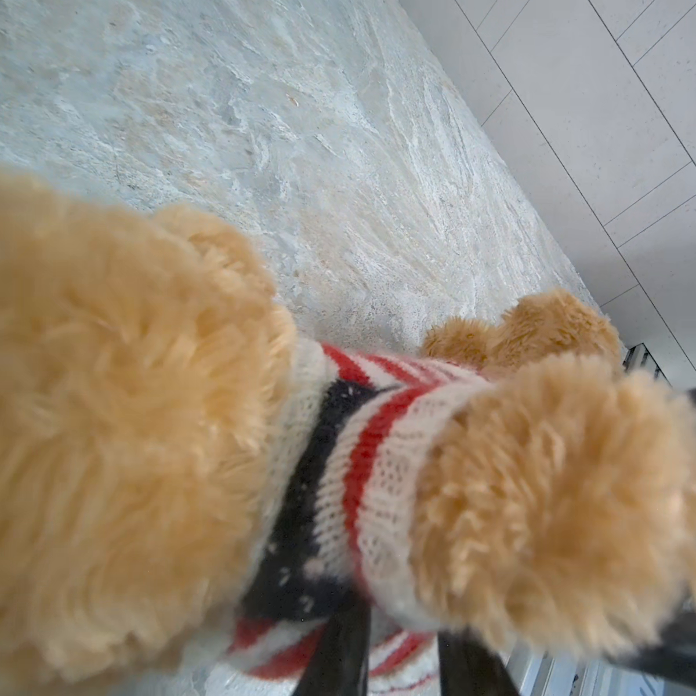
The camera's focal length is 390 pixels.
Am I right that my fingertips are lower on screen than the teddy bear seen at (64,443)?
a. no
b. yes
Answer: b. yes
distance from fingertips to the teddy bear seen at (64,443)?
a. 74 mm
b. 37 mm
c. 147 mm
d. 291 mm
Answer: a. 74 mm
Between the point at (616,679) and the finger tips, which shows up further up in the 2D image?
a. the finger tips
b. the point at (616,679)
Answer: a. the finger tips
